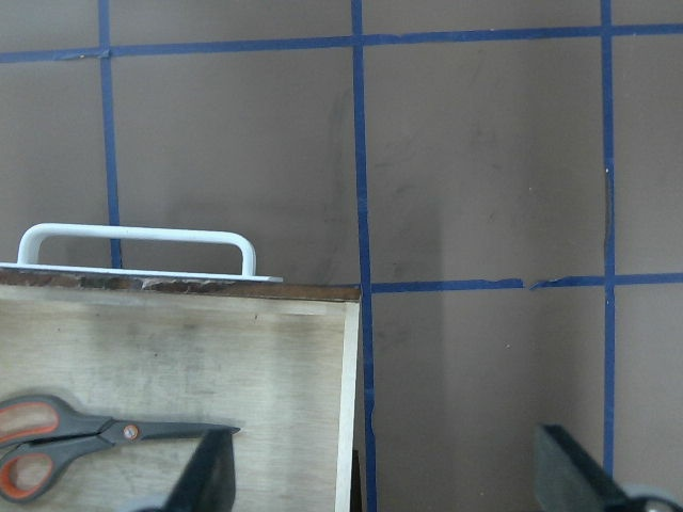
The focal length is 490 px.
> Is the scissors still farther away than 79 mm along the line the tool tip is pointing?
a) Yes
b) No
a)
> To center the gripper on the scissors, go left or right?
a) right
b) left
b)
